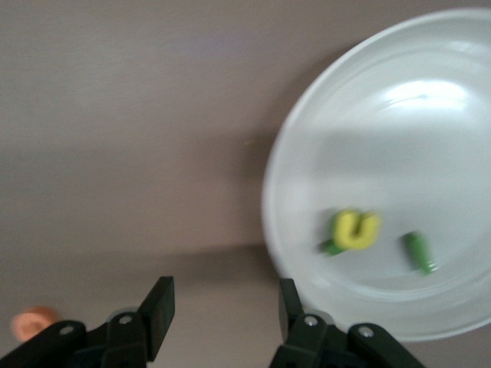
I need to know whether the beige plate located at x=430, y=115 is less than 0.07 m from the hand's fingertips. No
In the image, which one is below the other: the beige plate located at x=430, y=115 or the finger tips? The finger tips
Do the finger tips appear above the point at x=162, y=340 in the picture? Yes
